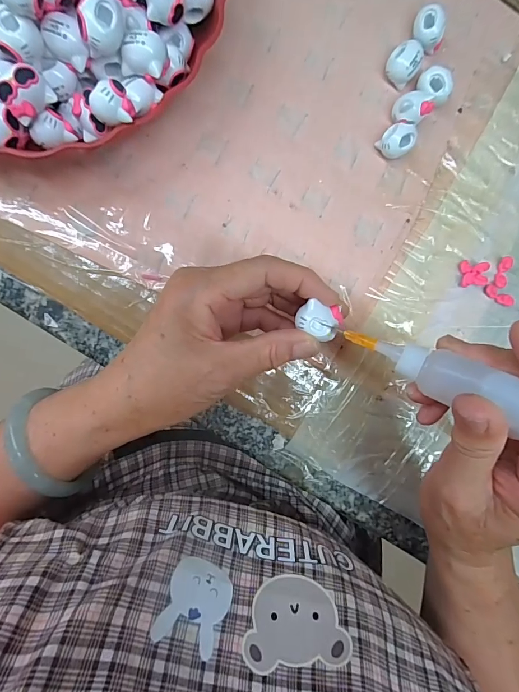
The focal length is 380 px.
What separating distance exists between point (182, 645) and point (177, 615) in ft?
0.037

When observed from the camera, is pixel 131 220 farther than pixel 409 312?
No

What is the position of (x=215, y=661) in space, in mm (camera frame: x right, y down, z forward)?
(-20, 141, 168)

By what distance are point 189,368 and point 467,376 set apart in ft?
0.421

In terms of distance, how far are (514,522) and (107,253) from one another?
0.275 m

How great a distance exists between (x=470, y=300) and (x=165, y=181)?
245 millimetres

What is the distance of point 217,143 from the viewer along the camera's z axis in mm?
265

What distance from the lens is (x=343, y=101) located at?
27.5 centimetres

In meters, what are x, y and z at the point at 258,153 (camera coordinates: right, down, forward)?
(-0.001, -0.137, 0.268)

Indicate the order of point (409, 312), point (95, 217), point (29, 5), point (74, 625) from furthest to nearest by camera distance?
point (409, 312)
point (95, 217)
point (29, 5)
point (74, 625)

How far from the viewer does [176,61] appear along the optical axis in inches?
8.84

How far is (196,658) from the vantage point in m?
0.166

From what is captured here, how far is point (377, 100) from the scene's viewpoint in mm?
278

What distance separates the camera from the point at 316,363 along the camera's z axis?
28.0cm

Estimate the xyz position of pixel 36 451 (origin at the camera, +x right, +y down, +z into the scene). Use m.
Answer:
(-0.121, 0.057, 0.204)

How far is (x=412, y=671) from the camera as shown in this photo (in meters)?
0.186

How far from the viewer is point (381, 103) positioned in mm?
278

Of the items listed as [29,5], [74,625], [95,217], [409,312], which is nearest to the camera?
[74,625]

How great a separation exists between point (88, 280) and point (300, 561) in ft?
0.722

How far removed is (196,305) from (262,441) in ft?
0.462

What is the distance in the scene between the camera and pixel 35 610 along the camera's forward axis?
0.157m

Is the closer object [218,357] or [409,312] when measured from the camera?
[218,357]
